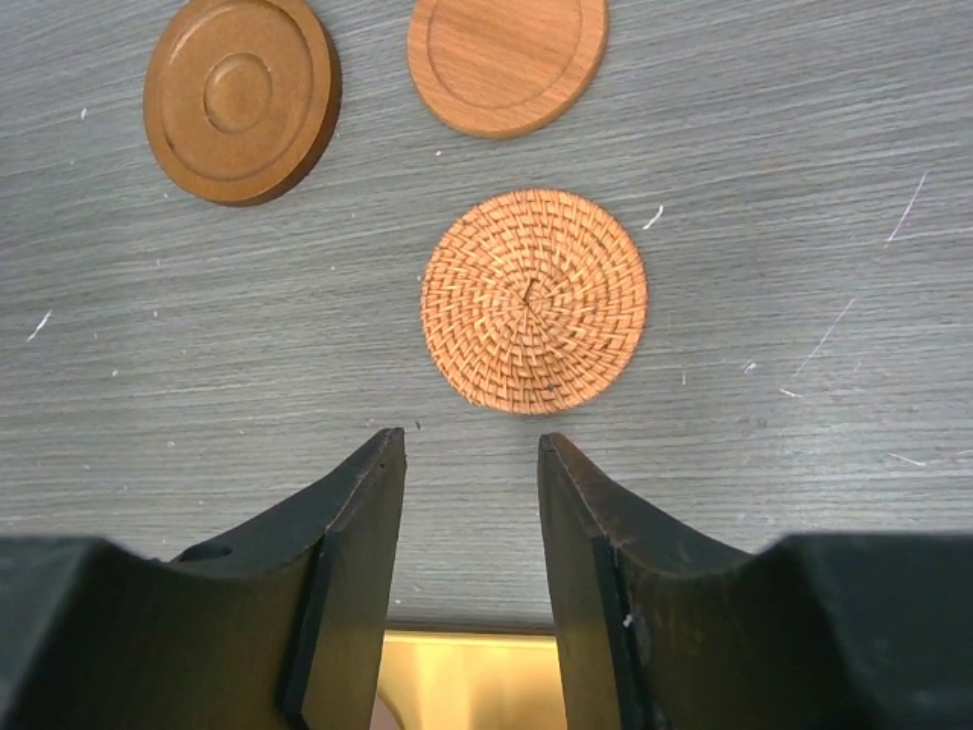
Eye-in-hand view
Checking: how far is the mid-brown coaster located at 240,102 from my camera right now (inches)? About 11.6 inches from the camera.
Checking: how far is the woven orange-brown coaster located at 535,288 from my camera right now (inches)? About 10.1 inches from the camera.
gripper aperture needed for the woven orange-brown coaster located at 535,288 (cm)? I'd say 9.9 centimeters.
